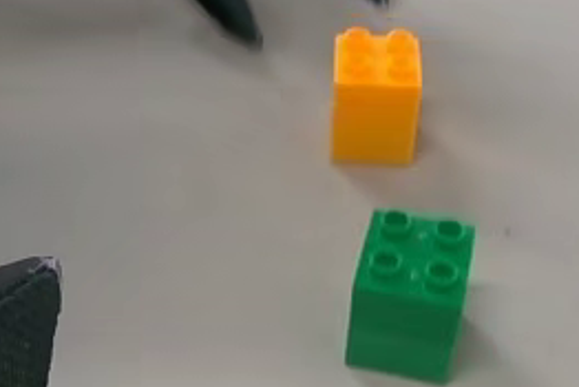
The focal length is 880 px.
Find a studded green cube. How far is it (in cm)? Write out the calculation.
Position in the image: (416, 262)
Edge pixels: (395, 373), (421, 218)
Apparent size = sqrt((421 - 395)^2 + (373 - 218)^2) = 157 px
True size: about 4.5 cm
Depth = focal length * true size / apparent size = 880 * 4.5 / 157 = 25.2 cm
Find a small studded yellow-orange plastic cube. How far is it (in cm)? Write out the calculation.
Position in the image: (376, 63)
Edge pixels: (374, 162), (379, 33)
Apparent size = sqrt((379 - 374)^2 + (162 - 33)^2) = 129 px
True size: about 4.6 cm
Depth = focal length * true size / apparent size = 880 * 4.6 / 129 = 31.4 cm
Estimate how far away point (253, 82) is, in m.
0.358
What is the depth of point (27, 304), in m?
0.086
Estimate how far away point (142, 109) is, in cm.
34.7
